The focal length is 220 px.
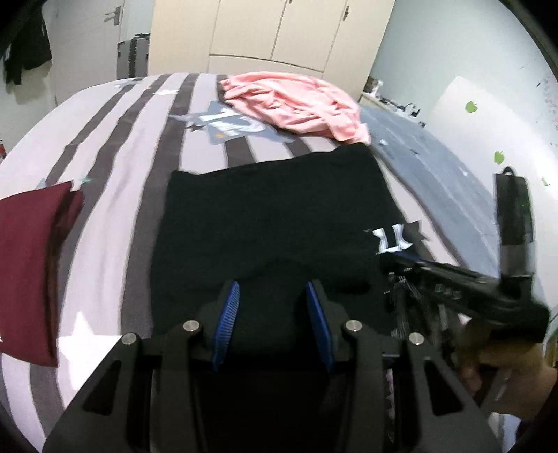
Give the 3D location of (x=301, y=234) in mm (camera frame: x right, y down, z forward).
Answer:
(24, 6, 180)

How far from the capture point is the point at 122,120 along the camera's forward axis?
0.971 feet

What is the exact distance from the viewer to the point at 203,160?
0.852 ft

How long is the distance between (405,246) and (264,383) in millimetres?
199

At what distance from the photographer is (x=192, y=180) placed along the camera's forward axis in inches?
7.71

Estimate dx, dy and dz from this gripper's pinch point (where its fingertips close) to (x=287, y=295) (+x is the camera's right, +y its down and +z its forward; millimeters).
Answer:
(9, 9, 3)

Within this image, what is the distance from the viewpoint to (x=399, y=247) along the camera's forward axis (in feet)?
0.67

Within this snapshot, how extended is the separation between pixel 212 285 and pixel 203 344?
0.07 meters

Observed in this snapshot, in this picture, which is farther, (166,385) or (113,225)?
(113,225)

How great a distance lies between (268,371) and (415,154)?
0.70 meters

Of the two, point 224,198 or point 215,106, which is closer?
point 224,198

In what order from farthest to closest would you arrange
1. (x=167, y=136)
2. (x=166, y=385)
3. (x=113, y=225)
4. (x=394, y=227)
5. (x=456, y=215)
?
1. (x=456, y=215)
2. (x=167, y=136)
3. (x=394, y=227)
4. (x=113, y=225)
5. (x=166, y=385)

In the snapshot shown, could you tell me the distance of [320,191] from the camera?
0.22 metres

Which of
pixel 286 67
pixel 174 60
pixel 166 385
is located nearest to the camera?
pixel 166 385

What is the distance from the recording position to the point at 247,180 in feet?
0.72

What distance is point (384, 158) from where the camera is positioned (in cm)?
41.1

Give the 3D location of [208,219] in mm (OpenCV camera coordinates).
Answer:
(-54, -7, 173)

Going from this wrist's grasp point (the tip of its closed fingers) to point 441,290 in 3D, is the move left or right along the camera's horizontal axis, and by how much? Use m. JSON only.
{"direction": "right", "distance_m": 0.111}

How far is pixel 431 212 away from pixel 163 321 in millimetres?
426

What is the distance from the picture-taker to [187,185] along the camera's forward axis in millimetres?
190

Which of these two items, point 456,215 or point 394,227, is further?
point 456,215

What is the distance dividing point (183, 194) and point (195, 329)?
0.462 feet

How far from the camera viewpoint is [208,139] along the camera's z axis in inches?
11.72

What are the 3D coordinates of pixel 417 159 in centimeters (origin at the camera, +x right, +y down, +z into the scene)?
(42.4, -20.2, 50.5)

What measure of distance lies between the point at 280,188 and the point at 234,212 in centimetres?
6.0

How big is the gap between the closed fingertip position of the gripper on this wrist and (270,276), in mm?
15

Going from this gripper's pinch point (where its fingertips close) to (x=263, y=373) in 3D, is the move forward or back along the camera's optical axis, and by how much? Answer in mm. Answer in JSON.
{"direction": "back", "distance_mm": 24}
